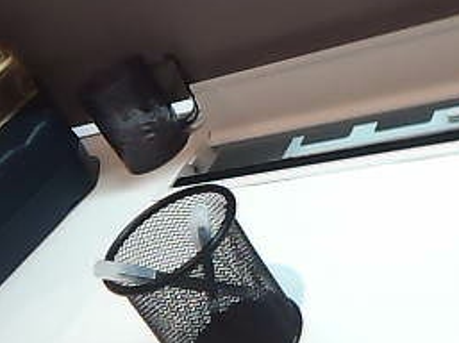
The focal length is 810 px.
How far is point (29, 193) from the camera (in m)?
0.790
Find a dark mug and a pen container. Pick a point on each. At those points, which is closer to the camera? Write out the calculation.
Dark mug: at (124, 97), depth ≈ 79.7 cm
Pen container: at (211, 302), depth ≈ 46.7 cm
Comparison: 46.7 < 79.7
Closer: pen container
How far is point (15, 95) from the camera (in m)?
0.892
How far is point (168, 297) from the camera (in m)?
0.456
